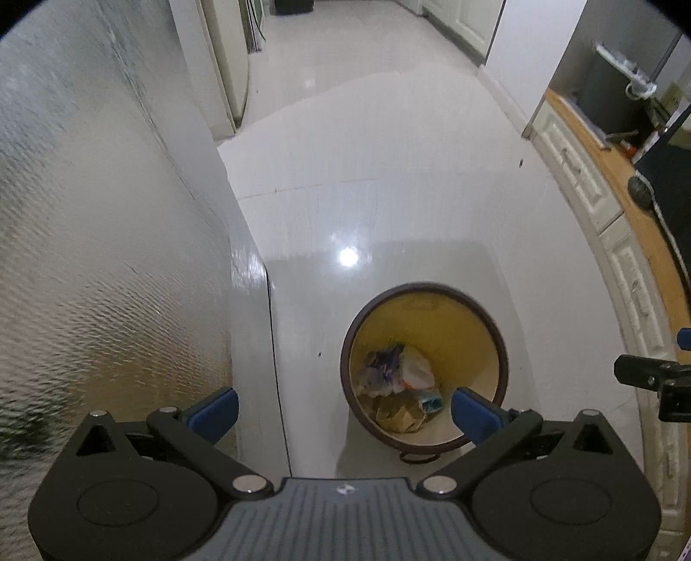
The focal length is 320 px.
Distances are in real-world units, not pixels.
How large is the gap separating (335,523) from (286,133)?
1109 millimetres

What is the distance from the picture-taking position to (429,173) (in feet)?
2.900

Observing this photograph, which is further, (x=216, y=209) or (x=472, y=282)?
(x=472, y=282)

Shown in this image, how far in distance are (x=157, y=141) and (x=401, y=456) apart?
0.654m

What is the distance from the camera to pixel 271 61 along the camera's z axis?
111.4 centimetres

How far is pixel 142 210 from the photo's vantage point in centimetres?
17.0

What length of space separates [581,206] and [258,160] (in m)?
1.061

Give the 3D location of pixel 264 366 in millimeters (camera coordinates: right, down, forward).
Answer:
(-138, 87, 541)

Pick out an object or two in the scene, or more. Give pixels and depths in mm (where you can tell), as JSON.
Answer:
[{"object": "wooden counter", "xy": [646, 234]}, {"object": "silver textured appliance wall", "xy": [108, 259], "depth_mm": 133}]

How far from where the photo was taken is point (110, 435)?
2.70 inches

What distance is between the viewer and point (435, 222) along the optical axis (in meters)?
0.826

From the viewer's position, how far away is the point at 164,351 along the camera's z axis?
0.190 m

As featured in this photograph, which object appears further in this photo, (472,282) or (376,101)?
(376,101)

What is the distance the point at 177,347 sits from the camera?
210 mm

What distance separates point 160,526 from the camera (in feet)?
0.137

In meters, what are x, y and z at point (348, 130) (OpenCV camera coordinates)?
(0.011, -0.609, 0.938)

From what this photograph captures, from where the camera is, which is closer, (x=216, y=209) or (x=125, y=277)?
(x=125, y=277)

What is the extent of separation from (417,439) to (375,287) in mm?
368
